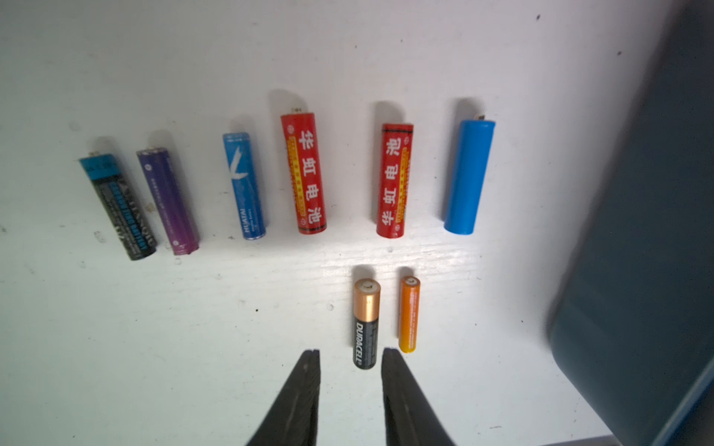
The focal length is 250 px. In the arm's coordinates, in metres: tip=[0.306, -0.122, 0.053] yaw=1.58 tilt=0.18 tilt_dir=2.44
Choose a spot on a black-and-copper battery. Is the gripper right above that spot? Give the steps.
Black-and-copper battery: at (365, 324)
Going straight down, the gripper lands at: (344, 290)
Offset right in the picture ~ 0.010 m
Offset up in the picture ~ -0.012 m
Picture right, in the arm's axes = (cos(yaw), sin(yaw)) = (cos(1.58), sin(1.58)) = (-0.009, 1.000)
Picture up, in the arm's axes = (-sin(yaw), cos(yaw)) = (-1.000, -0.009)
Move = offset right * picture right + offset up * picture up = 0.010 * (-0.009, 1.000) + (-0.012) * (-1.000, -0.009) = (0.012, 0.010) m
Goal = tip + move = (0.306, -0.122) + (0.012, 0.010) = (0.318, -0.112) m
Length of the move = sqrt(0.012**2 + 0.010**2) = 0.016 m
Lined up (within 0.02 m)? 0.016 < 0.02, so yes
